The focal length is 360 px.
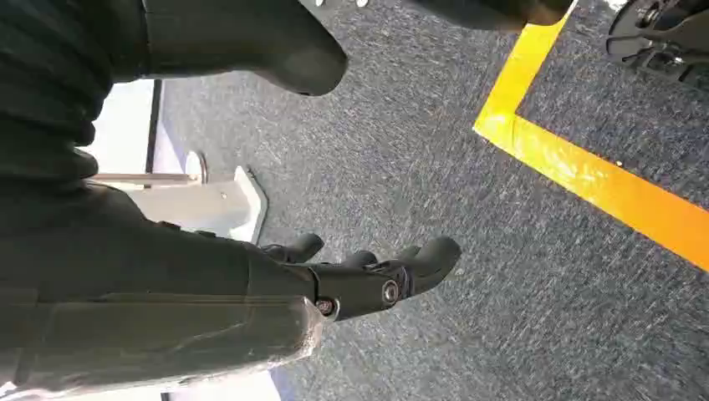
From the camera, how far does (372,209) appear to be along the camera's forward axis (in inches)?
33.12

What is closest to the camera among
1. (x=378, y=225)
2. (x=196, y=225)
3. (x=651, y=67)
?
(x=651, y=67)

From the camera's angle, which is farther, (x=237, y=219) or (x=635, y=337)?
(x=237, y=219)

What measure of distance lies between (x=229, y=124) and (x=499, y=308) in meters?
1.218

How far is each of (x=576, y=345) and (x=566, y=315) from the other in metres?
0.044

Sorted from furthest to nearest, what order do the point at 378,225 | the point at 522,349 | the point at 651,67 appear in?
the point at 378,225, the point at 522,349, the point at 651,67

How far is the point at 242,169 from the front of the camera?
4.394 ft

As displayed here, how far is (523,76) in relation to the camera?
1.834 feet

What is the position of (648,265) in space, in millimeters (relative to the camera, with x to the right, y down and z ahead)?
(370, 79, 452)

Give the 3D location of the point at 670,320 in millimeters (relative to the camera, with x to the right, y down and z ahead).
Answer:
(387, 144, 439)

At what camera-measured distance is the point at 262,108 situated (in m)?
1.215

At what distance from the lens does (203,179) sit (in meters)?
1.712

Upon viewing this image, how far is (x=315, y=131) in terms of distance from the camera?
0.989 m

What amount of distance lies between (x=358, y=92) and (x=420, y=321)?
20.93 inches

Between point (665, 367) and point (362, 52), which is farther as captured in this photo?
point (362, 52)

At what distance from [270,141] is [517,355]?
0.930 m

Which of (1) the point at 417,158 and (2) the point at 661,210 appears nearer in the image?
(2) the point at 661,210

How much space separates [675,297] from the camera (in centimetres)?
43.4

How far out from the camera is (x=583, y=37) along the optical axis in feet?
1.616

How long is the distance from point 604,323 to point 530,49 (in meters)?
0.411

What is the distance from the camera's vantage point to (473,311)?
2.133ft

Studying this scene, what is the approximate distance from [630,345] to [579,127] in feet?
0.982

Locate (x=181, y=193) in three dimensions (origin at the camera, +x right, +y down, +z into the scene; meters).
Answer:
(-0.598, -0.034, 1.245)
